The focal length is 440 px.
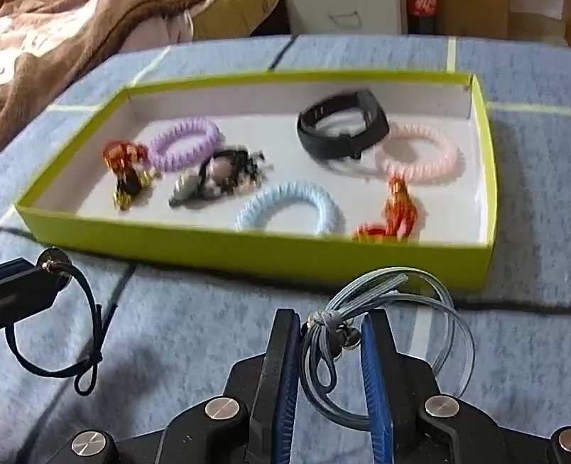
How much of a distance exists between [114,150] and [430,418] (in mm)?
275

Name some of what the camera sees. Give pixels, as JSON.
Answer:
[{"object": "pale blue cord tie", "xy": [333, 320]}, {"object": "pink coil band", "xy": [417, 157]}]

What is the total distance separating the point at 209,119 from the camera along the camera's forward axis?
0.326 metres

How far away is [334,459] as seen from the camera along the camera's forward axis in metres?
0.145

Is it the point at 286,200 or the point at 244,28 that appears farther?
the point at 244,28

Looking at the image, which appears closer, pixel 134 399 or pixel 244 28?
pixel 134 399

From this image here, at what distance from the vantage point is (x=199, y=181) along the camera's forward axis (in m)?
0.256

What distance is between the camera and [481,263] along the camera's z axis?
0.537 feet

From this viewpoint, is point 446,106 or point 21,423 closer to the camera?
point 21,423

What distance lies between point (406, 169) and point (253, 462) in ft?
0.632

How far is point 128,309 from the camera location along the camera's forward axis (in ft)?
0.692

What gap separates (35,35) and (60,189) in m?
1.024

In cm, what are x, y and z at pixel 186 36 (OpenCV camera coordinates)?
(-23.7, -44.7, 92.5)

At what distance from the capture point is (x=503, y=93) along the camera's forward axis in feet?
0.920

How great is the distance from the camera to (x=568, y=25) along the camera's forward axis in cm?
124.8

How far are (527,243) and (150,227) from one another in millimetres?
183

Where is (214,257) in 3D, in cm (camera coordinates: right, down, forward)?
(-3.4, 1.2, 20.7)

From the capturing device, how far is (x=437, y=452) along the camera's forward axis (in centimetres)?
6.9
